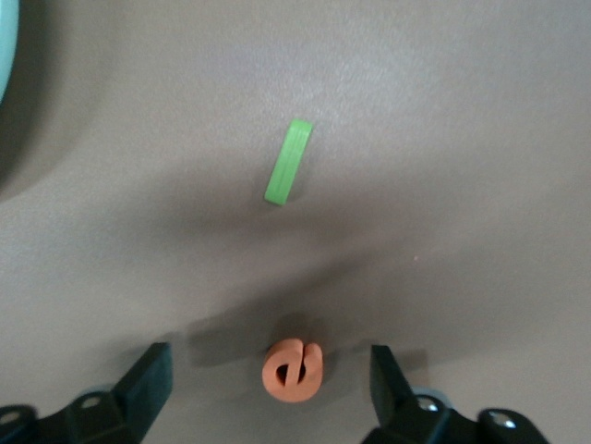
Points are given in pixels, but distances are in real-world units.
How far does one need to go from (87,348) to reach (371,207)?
139 mm

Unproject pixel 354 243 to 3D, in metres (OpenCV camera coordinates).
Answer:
(0.023, 0.008, 0.147)

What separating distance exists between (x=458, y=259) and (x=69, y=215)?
0.533 ft

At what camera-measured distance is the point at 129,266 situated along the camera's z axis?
0.495 ft

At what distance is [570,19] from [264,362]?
0.590 ft

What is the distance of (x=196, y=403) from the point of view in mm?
161

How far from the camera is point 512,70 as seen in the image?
0.134m

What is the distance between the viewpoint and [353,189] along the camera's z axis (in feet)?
0.470

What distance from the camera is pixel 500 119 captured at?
137 millimetres

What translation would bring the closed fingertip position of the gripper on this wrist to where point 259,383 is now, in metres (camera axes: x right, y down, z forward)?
(-0.007, 0.011, -0.005)

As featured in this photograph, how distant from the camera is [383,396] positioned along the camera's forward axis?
0.412 ft

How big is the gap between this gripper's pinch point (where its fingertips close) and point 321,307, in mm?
34

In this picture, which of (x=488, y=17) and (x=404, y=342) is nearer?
(x=488, y=17)

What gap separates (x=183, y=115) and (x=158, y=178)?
0.090 ft

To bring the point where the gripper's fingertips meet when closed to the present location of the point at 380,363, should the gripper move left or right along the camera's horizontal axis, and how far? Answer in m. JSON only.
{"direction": "right", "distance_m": 0.041}

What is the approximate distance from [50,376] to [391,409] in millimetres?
150

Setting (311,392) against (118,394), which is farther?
(311,392)

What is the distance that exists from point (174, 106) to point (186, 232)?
50 mm

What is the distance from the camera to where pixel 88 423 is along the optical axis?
98mm

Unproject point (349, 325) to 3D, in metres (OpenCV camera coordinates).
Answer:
(0.022, 0.043, 0.153)

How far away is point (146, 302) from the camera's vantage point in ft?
0.504

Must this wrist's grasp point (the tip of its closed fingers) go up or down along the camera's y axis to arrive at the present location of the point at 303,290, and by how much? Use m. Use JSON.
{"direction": "up", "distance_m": 0.031}

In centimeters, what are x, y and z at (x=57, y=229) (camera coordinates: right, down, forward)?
(-10.1, 0.3, 14.9)

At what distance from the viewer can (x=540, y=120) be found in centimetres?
13.7
